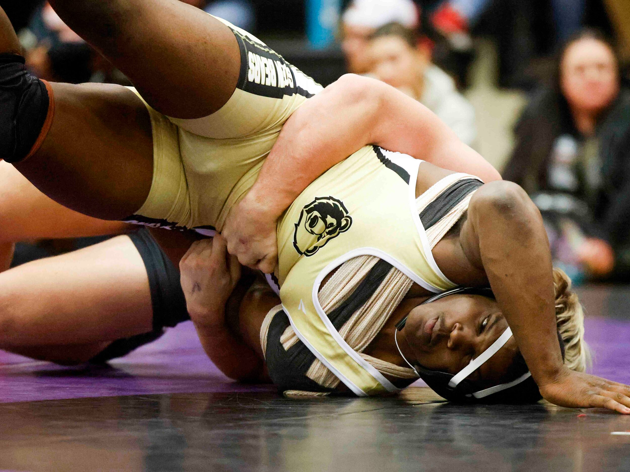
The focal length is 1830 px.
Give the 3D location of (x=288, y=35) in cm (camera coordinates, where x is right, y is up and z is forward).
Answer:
(-22, 170, 1548)

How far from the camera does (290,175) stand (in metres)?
4.13

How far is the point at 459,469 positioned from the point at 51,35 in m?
9.73

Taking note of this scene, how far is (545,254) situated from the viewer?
3619 mm

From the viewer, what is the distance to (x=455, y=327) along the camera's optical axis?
151 inches

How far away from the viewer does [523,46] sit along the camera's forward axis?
1477cm

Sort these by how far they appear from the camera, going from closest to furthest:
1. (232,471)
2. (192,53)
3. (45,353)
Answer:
(232,471) → (192,53) → (45,353)

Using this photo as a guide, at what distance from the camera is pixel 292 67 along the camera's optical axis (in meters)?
4.37

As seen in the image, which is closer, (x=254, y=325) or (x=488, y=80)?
(x=254, y=325)

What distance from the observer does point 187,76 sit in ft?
11.9

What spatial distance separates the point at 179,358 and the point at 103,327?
0.91 metres

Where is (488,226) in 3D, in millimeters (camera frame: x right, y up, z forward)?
(345, 20, 3635)

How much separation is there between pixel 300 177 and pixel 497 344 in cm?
62

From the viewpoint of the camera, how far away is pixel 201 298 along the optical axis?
449cm

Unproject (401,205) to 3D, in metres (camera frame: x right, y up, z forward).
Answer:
(0.19, 0.07, 4.07)

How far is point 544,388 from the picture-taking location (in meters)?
3.70

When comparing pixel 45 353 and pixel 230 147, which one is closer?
pixel 230 147

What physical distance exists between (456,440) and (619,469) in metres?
0.47

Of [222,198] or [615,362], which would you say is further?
[615,362]

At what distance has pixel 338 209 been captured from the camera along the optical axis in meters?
4.09

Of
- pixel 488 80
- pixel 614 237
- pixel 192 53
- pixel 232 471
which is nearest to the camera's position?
pixel 232 471

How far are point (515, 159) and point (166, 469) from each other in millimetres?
9618

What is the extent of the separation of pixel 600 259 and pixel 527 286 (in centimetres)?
803
